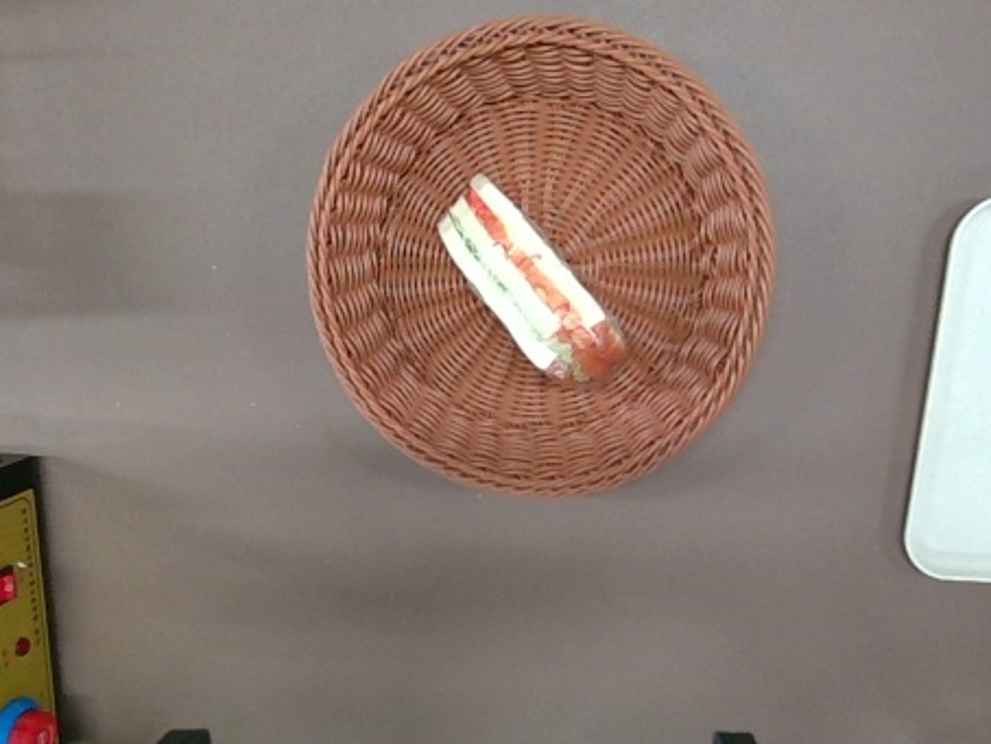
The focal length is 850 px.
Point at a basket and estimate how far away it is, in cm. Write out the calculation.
Pixel: (616, 151)
Endpoints: (541, 18), (541, 494)
Size in pixels = 494 - 18 = 476 px
Physical size ≈ 28.9 cm
Depth = focal length * physical size / size in pixels = 850 * 28.9 / 476 = 51.6 cm
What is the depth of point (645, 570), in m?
0.630
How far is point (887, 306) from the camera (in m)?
0.569
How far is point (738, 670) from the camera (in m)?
0.646
